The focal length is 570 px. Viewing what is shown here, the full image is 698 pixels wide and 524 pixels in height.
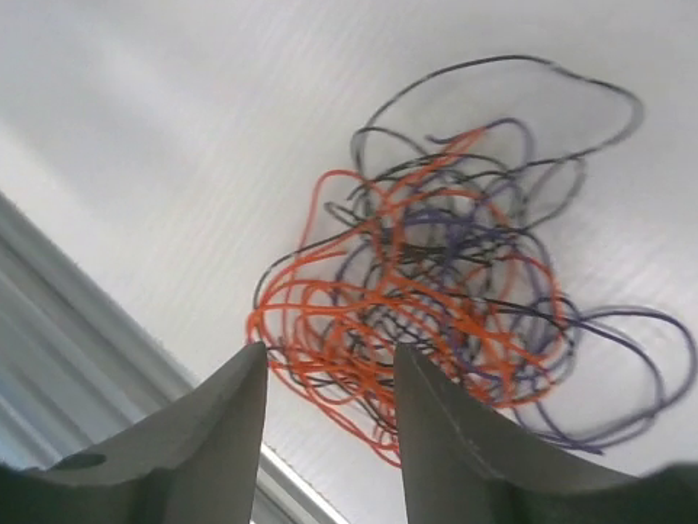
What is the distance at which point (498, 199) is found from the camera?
0.780 feet

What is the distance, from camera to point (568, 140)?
0.228 meters

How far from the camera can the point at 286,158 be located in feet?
0.856

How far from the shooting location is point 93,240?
0.296 metres

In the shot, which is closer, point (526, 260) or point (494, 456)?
point (494, 456)

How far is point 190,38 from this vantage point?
0.876 feet

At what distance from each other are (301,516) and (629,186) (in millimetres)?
217

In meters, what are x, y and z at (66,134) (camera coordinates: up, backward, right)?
(0.066, -0.293, -0.147)

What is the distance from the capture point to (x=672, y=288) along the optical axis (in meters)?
0.224

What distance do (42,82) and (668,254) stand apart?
305mm

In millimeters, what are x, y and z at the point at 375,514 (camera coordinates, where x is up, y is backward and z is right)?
(-124, -271, 13)

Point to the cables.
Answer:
(431, 285)

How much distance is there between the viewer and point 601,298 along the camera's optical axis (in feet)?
0.759

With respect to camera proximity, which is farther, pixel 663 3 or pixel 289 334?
pixel 289 334

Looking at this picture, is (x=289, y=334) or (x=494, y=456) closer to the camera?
(x=494, y=456)

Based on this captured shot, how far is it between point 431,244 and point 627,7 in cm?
11.3

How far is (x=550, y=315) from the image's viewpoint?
0.777 feet
